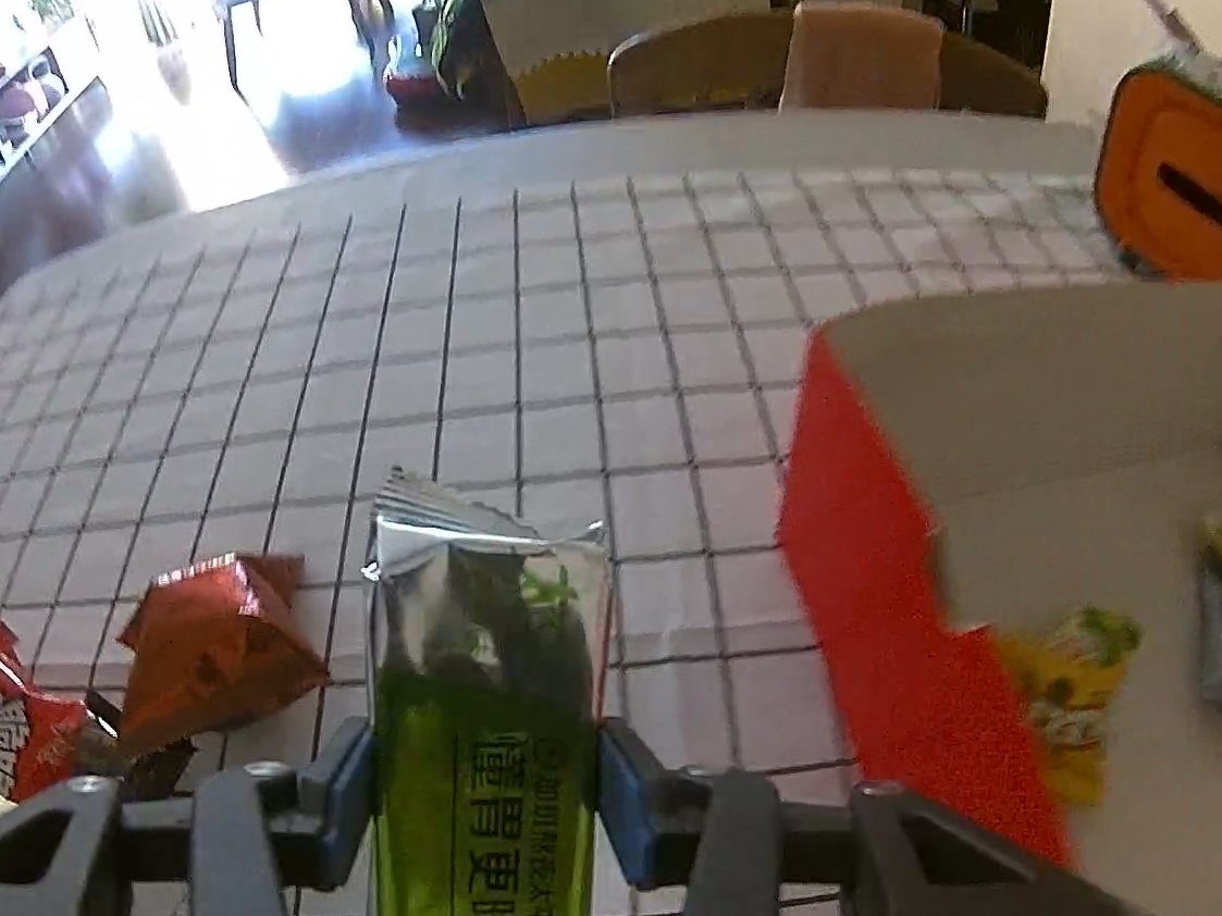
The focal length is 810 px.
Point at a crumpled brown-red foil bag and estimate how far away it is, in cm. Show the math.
Pixel: (218, 639)
Opposite edges: (181, 569), (230, 730)
Span in pixels = √((230 - 181)² + (730 - 569)²) = 168 px
Physical span ≈ 6.0 cm
Depth = focal length · physical span / span in pixels = 810 · 6.0 / 168 = 28.9 cm
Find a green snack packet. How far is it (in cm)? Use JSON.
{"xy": [486, 742], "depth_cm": 11.8}
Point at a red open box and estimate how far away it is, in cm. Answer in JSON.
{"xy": [887, 633], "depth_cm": 22.0}
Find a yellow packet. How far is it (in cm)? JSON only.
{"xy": [1072, 688], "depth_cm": 22.3}
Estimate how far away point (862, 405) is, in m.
0.212
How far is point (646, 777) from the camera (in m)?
0.101
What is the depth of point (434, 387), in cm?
40.5
